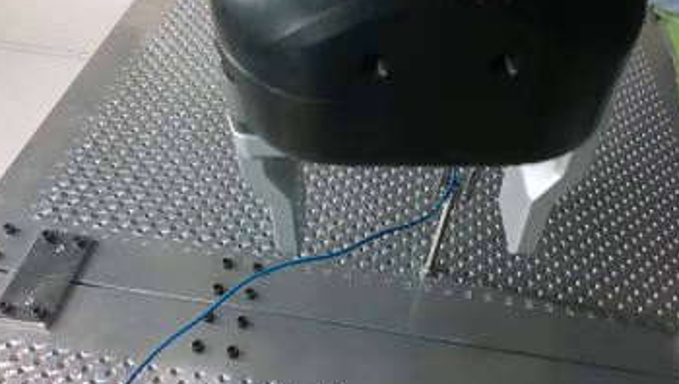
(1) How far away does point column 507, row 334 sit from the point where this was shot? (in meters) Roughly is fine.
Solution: 0.54 meters.
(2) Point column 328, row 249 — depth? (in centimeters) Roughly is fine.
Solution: 60 centimeters.
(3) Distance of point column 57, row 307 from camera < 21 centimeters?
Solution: Nope.
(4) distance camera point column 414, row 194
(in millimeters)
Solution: 657 millimeters.
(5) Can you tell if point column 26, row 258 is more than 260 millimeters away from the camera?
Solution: Yep.
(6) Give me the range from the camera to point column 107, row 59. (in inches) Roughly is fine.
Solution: 31 inches.
